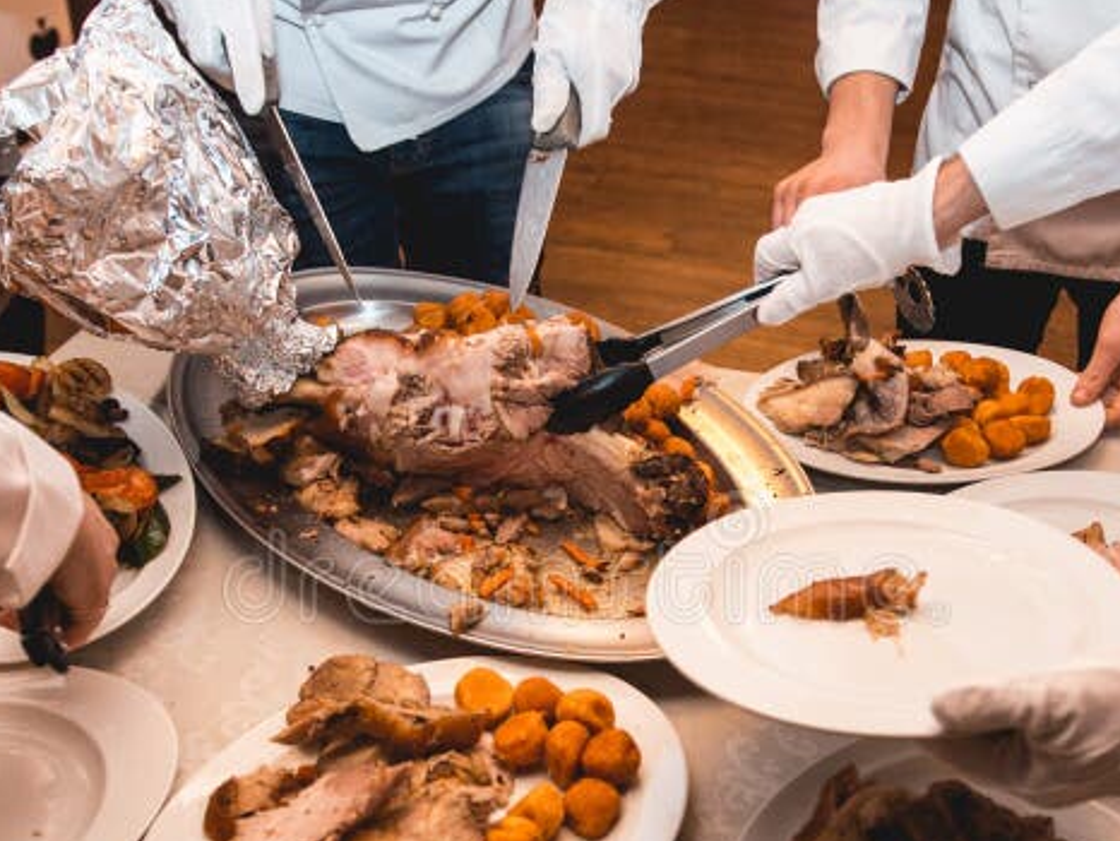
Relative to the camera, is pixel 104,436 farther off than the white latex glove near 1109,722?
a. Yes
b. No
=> a
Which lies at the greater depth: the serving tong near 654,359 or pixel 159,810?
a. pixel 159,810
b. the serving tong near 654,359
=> b
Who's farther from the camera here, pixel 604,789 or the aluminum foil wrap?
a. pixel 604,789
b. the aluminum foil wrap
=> b
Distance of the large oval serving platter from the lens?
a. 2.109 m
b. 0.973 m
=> b
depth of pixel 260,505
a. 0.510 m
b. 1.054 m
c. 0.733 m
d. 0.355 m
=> b
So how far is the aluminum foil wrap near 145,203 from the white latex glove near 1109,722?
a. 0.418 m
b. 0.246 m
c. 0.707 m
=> c
